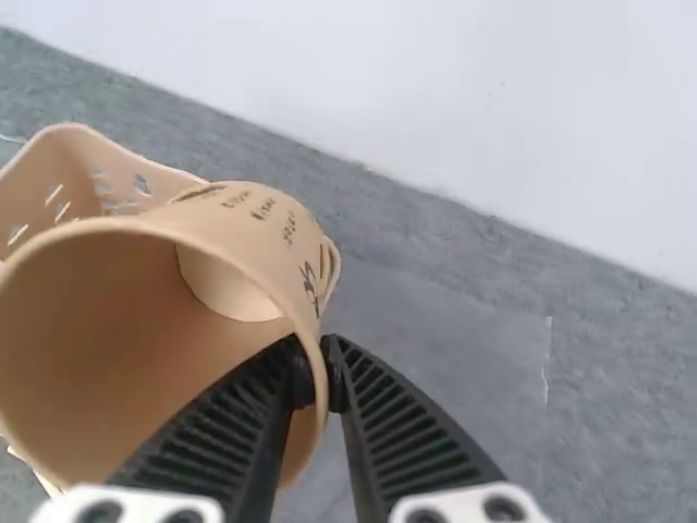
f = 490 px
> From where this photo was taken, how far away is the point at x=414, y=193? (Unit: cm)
46.5 cm
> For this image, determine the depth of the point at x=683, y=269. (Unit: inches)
19.0 in
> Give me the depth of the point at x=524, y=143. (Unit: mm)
406 mm
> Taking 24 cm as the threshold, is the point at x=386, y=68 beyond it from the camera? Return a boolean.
True
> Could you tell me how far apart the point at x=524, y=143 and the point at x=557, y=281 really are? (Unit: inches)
5.4 in
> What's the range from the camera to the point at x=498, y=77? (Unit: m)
0.361 m
